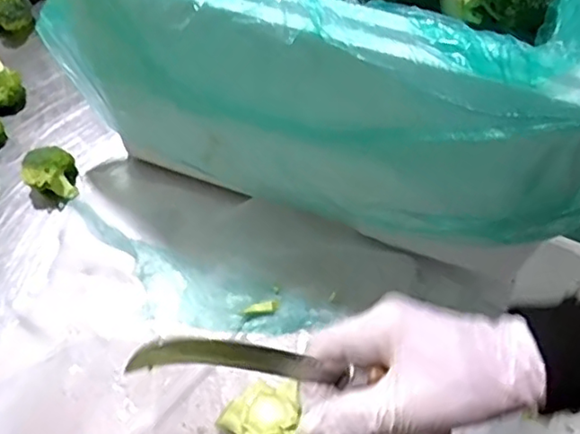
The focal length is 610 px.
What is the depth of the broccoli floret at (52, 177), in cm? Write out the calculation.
Edges: (21, 173), (78, 173)
Physical size ≈ 5.6 cm
Apparent size = 78 - 21 = 57 px
Distance from the camera = focal length × physical size / apparent size = 610 × 5.6 / 57 = 59.9 cm
